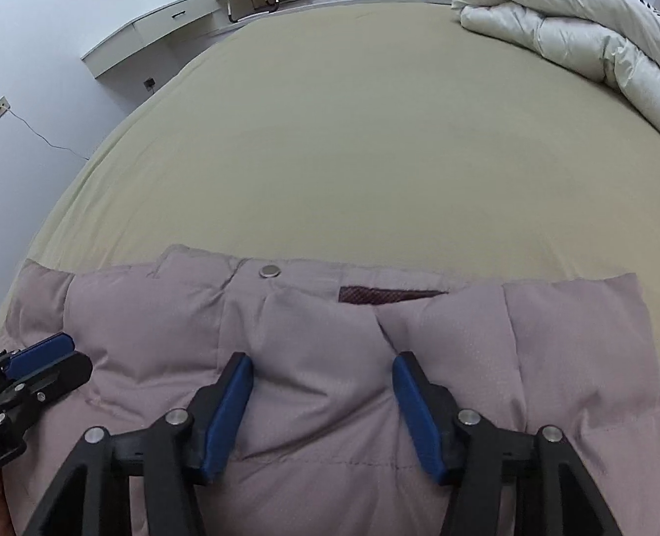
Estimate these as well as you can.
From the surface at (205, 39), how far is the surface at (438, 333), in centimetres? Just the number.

213.6

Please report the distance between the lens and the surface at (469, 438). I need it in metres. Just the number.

0.068

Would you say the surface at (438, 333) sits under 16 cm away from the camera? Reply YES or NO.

YES

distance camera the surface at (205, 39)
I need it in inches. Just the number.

55.2

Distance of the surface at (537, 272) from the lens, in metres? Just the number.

0.148

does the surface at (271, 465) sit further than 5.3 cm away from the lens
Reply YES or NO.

YES

